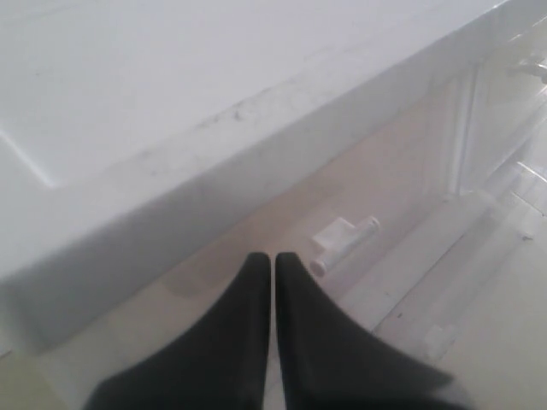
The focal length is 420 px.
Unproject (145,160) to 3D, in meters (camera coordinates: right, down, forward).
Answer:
(-0.032, -0.007, 0.106)

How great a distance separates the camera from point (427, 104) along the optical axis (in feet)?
0.59

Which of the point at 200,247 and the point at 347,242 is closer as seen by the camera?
the point at 200,247

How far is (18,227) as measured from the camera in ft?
0.29

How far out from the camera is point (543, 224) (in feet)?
1.35

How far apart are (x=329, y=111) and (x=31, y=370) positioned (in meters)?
0.35

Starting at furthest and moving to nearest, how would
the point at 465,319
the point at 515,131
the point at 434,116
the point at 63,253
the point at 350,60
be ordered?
the point at 465,319 > the point at 515,131 > the point at 434,116 > the point at 350,60 > the point at 63,253

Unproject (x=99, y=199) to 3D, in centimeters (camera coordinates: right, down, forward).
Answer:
(-3.9, 0.3, 9.6)

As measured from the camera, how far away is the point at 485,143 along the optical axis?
9.07 inches

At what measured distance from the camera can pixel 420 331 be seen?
312 mm

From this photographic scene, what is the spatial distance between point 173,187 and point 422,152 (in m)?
0.14

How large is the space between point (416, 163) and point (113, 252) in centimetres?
14.8

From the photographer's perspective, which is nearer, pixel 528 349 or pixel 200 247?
pixel 200 247

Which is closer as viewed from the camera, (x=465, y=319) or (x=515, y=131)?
(x=515, y=131)

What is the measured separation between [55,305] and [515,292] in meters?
0.37

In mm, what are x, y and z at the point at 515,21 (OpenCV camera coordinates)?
(106, -71, 184)

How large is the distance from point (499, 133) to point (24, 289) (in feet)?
0.80

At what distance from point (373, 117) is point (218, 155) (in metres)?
0.06

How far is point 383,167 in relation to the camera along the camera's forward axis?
180 millimetres

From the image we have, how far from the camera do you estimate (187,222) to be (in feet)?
0.34

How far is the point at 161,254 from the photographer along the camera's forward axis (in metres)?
0.10

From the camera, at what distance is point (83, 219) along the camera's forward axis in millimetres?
91

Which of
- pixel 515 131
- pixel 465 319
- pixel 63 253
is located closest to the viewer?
pixel 63 253
